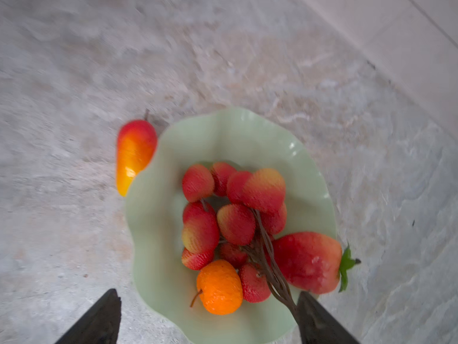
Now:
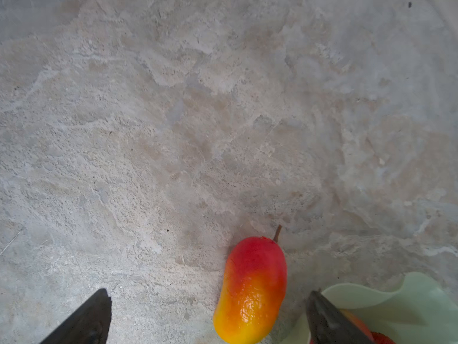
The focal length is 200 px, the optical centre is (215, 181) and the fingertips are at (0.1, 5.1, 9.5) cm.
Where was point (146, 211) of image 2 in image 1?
[51, 129]
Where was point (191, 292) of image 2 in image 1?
[101, 180]
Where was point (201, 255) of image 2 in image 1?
[103, 152]
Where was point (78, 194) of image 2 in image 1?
out of view
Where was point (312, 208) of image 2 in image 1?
[184, 105]
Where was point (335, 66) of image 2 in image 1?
[176, 5]
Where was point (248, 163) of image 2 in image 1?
[125, 82]
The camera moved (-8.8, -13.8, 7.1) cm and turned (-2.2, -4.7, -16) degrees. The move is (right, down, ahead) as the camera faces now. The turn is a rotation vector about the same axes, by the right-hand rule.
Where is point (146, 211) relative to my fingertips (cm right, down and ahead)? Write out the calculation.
Same point in image 1: (51, 129)
Lens distortion: small
With the camera's turn undone = (51, 129) rotated by (2.2, 4.7, 16) degrees = (95, 85)
Shift in y = 85 - 211 = -126 px
Pixels from centre = 85 - 181 = -96 px
Depth = (focal length * move down - pixels from centre * move ahead) / shift = (200 * (-13.8) - (-96) * 7.1) / (-126) = (-2760 - (-681.6)) / (-126) = -2078.4 / (-126) = 16.5 cm
Right of the camera ≈ -5.7 cm
Down from the camera ≈ 2.3 cm
Offset = (right, down, depth) - fingertips = (-5.7, 2.3, 16.5) - (0.1, 5.1, 9.5) = (-5.8, -2.8, 7.0) cm
Would closing now pinch that exact spot? no
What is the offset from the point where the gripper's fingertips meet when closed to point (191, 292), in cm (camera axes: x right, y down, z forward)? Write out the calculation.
Same point in image 1: (101, 180)
Lens distortion: small
With the camera's turn undone = (101, 180) rotated by (2.2, 4.7, 16) degrees = (127, 145)
Shift in y = 145 - 292 = -147 px
Pixels from centre = 145 - 181 = -36 px
Depth = (focal length * move down - pixels from centre * move ahead) / shift = (200 * (-13.8) - (-36) * 7.1) / (-147) = (-2760 - (-255.6)) / (-147) = -2504.4 / (-147) = 17.0 cm
Right of the camera ≈ -2.0 cm
Down from the camera ≈ 8.8 cm
Offset = (right, down, depth) - fingertips = (-2.0, 8.8, 17.0) - (0.1, 5.1, 9.5) = (-2.1, 3.7, 7.5) cm
Would closing now pinch that exact spot? no
